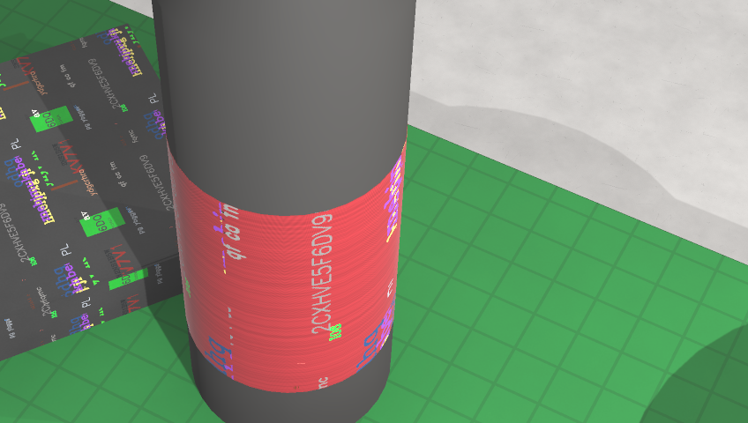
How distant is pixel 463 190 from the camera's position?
0.758 meters

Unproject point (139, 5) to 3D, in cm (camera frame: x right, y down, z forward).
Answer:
(-31.6, -27.8, 212.5)

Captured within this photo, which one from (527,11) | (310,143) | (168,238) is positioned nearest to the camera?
(310,143)

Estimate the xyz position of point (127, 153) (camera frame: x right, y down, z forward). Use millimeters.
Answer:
(-114, -27, 728)

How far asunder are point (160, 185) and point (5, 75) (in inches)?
4.10

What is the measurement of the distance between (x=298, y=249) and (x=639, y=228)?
0.239 m

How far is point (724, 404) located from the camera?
68.7 cm

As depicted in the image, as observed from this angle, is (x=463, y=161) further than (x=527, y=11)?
No

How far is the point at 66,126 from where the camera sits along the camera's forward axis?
0.737m

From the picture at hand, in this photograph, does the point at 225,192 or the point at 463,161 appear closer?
the point at 225,192

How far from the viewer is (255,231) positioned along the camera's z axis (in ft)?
1.824

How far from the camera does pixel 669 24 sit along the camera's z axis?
2.134 metres

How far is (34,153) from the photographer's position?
2.383 ft

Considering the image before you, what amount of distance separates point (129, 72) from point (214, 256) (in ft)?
0.681

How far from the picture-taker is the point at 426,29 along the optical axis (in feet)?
6.934

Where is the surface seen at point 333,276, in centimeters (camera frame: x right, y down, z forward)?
(-1.5, 2.4, 58.2)

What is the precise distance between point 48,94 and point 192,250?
19.3 cm

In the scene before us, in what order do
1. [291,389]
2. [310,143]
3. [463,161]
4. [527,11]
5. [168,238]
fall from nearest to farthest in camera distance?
[310,143], [291,389], [168,238], [463,161], [527,11]

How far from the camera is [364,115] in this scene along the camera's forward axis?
0.521m

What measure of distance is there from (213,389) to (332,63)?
0.214 m

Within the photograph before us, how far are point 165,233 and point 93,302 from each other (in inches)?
1.74

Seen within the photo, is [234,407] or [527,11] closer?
[234,407]

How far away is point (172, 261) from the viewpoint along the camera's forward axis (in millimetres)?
694
